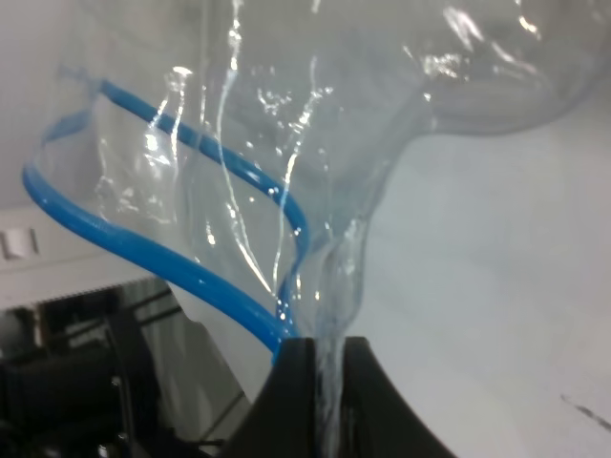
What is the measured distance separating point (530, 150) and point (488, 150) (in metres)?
0.015

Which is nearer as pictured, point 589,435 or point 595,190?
point 589,435

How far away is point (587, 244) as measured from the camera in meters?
0.144

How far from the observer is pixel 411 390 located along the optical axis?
227 mm

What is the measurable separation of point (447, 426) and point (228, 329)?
0.241 metres

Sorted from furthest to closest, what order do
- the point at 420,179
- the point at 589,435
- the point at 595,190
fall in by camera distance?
the point at 420,179 → the point at 595,190 → the point at 589,435

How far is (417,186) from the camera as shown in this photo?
19.4cm

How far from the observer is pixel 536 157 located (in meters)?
0.150

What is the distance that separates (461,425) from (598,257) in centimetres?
8.9

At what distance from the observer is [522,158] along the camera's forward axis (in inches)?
6.04

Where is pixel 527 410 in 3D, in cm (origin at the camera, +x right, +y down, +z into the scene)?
(3.9, 3.2, 10.3)

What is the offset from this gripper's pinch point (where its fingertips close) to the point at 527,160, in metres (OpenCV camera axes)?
(0.055, -0.048, 0.032)

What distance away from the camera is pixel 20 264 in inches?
53.49

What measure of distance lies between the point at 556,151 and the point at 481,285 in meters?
0.052

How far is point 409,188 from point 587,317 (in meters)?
0.072

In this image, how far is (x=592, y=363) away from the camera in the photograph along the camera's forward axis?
15.0cm

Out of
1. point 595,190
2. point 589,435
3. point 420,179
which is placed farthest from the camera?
point 420,179

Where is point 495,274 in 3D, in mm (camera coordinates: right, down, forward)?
(56, 13, 174)

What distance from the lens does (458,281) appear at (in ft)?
0.623

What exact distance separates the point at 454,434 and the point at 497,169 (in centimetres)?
10.1

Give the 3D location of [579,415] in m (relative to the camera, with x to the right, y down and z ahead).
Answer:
(0.041, 0.028, 0.088)

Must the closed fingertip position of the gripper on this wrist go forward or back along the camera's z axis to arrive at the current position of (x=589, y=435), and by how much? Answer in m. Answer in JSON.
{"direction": "back", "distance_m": 0.037}

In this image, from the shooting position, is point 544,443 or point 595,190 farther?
point 595,190

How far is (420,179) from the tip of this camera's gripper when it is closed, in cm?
9.2

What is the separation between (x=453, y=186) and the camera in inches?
6.99
